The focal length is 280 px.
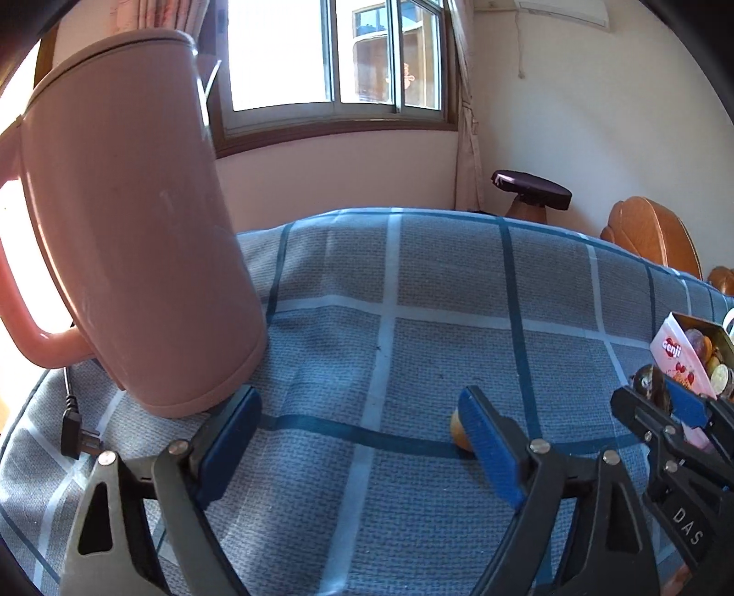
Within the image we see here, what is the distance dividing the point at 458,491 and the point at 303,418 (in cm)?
9.5

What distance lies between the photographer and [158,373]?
0.136 m

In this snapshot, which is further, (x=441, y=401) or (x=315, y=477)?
(x=441, y=401)

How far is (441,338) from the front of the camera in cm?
20.2

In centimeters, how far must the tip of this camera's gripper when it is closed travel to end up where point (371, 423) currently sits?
3.5

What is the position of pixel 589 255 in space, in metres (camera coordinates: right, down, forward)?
(0.232, -0.059, 0.208)

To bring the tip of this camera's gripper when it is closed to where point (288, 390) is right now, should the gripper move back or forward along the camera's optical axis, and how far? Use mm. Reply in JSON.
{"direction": "forward", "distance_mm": 45}

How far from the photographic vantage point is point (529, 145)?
65.46 inches

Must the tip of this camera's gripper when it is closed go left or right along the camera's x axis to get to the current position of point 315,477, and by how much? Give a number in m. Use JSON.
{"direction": "left", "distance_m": 0.021}

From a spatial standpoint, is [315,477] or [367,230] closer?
[315,477]

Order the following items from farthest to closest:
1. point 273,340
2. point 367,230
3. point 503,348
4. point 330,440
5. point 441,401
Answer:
point 367,230
point 273,340
point 503,348
point 441,401
point 330,440

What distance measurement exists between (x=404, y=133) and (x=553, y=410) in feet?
5.348

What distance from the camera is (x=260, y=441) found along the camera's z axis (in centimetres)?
14.6

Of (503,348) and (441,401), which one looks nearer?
(441,401)

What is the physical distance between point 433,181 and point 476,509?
200.8cm

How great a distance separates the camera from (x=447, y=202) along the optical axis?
6.658 ft

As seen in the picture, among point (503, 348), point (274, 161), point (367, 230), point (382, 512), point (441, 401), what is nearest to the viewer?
point (382, 512)

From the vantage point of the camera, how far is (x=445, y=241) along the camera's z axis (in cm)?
22.9

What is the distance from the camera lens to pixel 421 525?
10.6 centimetres

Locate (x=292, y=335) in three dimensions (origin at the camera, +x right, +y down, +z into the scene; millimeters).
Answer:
(-52, 17, 215)

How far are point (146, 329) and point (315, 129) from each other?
1110 millimetres

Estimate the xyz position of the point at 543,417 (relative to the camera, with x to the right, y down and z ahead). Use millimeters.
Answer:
(121, 68, 145)

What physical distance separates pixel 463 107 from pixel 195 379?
237.0cm

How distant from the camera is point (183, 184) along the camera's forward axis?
114 mm

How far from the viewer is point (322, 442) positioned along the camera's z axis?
13.7 cm

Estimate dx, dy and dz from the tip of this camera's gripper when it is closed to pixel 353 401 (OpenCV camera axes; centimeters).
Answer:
(-0.3, 1.7, 2.9)

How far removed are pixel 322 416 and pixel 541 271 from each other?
0.718 ft
